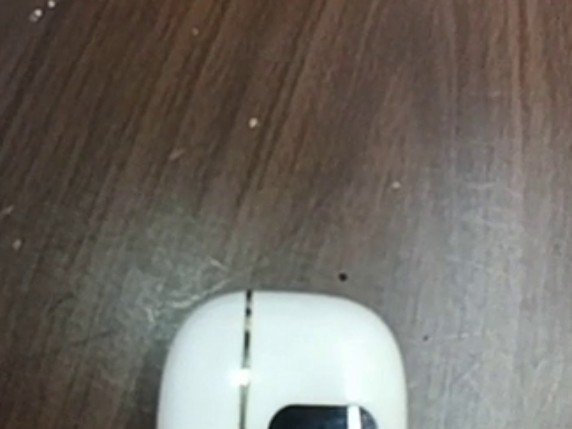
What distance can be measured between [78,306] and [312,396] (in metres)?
0.055

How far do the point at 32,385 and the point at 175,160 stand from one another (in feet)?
0.194

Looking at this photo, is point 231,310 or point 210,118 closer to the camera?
point 231,310

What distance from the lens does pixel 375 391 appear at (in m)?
0.099

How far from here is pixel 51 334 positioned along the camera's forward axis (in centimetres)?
11.8

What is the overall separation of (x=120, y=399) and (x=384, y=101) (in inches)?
3.60

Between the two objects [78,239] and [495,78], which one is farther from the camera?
[495,78]

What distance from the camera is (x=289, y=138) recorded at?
0.447 ft

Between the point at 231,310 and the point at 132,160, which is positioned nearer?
the point at 231,310

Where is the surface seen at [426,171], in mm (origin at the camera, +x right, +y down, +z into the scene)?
(33, -10, 136)

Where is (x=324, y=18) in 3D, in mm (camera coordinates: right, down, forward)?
(10, -51, 149)

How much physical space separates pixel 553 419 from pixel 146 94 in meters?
0.121

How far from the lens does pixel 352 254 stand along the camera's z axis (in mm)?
128

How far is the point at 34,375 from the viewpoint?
115 millimetres

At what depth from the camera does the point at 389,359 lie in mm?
103

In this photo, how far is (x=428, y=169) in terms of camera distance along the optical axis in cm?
13.6

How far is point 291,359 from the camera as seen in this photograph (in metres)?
0.098

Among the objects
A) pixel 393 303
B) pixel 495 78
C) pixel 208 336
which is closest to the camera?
pixel 208 336

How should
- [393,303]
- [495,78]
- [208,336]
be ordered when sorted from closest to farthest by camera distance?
[208,336] → [393,303] → [495,78]

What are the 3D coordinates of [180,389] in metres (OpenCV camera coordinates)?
(-0.018, 0.030, 0.097)

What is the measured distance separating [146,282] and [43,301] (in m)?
0.024

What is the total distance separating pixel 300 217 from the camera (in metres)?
0.130
